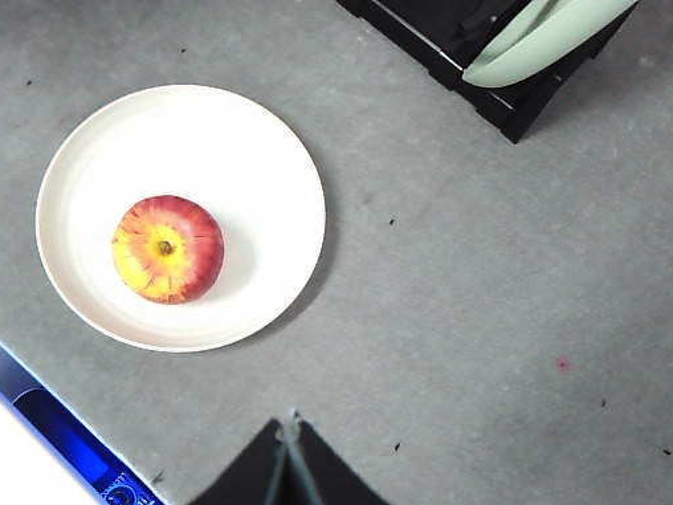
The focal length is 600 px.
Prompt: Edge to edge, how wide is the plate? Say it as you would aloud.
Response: Eight inches

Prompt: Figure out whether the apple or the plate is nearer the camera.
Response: The apple

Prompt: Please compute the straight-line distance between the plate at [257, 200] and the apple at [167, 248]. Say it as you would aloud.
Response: Four inches

